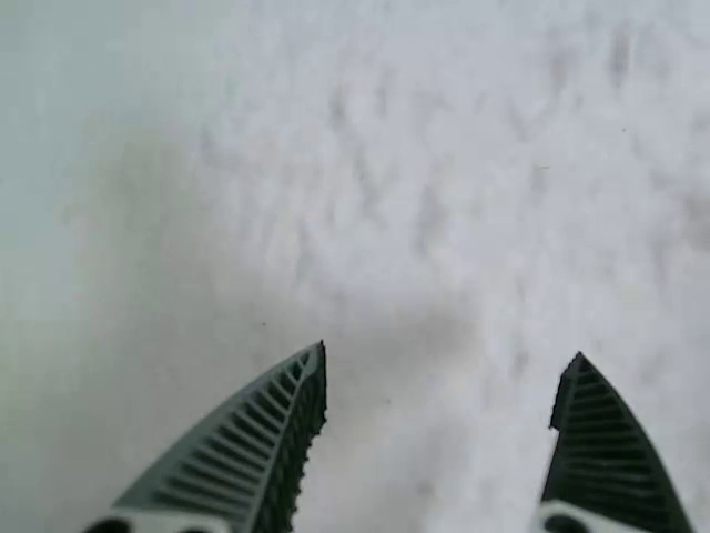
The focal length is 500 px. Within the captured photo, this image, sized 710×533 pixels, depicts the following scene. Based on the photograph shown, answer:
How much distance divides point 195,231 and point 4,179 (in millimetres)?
86

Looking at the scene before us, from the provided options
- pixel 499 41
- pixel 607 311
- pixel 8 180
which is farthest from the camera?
pixel 8 180

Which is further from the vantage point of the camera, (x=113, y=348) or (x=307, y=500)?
(x=113, y=348)

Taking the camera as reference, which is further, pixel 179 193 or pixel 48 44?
pixel 48 44

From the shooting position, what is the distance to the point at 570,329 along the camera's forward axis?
0.152 meters

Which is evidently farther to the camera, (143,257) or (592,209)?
(143,257)

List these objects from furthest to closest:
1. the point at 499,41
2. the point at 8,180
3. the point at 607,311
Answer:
1. the point at 8,180
2. the point at 499,41
3. the point at 607,311

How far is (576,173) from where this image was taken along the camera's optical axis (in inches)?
6.31

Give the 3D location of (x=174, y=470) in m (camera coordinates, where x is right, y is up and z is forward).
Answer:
(-0.030, -0.033, 0.083)

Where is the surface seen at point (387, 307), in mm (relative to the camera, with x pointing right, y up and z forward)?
(10, -13, 163)

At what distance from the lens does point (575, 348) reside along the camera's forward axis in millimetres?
151

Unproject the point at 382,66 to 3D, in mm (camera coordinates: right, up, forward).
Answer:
(9, 72, 179)

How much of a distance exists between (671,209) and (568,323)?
0.047 metres

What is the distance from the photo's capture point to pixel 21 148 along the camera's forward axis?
200mm

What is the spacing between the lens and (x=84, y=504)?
0.168 m

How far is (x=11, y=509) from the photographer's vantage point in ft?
0.566

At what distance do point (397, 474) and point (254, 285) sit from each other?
3.00 inches

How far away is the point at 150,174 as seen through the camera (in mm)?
187

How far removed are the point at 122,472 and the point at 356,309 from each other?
0.095 meters

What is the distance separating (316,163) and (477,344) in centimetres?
8.2

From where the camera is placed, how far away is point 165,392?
6.71 inches

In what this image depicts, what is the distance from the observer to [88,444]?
0.563 feet
